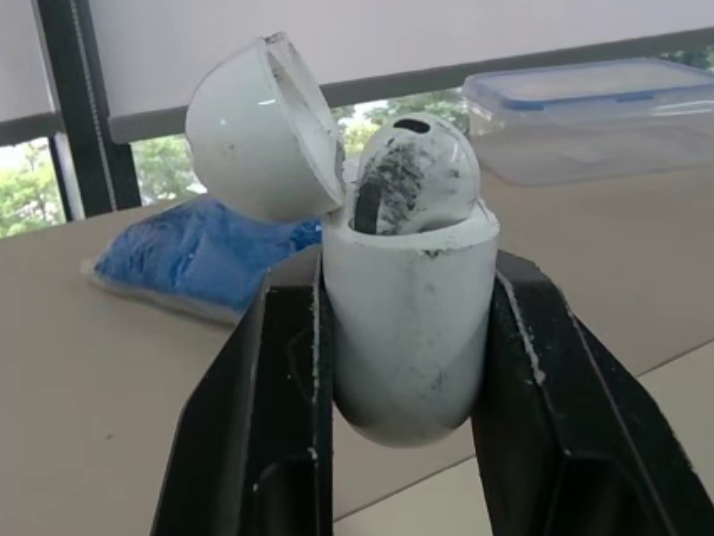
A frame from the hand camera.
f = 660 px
range pixel (590,15) to pixel (553,301) (inches):
36.3
pixel (590,15)/pixel (553,301) closer to camera:
pixel (553,301)
pixel (491,37) camera range (inches):
32.6
pixel (271,405) to pixel (491,37) straight line (inches):
33.1
farther target (pixel (187,279), pixel (543,528)):
pixel (187,279)
3D dist pixel (449,367) to pixel (543,528) (inches):
0.7
pixel (449,367) distance from viewpoint (inches):
2.9
